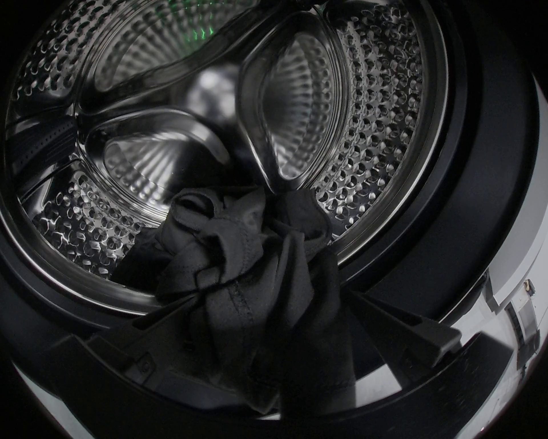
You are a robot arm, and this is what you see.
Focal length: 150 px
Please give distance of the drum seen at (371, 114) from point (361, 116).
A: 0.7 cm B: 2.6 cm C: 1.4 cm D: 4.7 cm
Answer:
B
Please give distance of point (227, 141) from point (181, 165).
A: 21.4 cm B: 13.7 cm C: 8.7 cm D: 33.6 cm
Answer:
C
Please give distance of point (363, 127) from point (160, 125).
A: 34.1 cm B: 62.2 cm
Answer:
A
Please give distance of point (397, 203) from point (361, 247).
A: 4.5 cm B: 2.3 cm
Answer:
A
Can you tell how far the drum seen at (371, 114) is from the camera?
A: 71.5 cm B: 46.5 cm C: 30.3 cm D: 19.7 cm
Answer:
D
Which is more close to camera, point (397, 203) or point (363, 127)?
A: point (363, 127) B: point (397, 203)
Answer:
B
